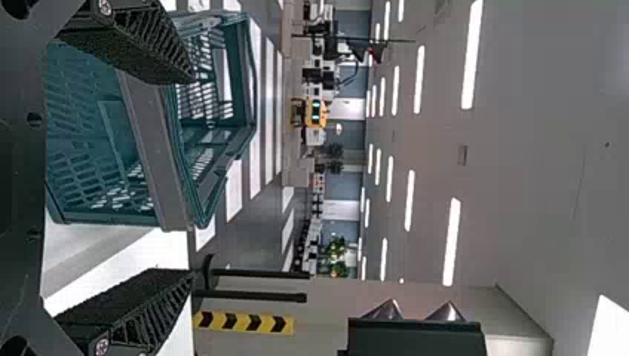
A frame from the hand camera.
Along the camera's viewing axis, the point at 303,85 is 877.3 cm out.
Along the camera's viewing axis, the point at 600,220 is 194.6 cm out.
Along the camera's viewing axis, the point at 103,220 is 34.5 cm out.
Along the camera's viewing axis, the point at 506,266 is 294.5 cm out.
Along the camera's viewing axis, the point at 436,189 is 495.9 cm out.
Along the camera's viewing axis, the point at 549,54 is 247.0 cm out.
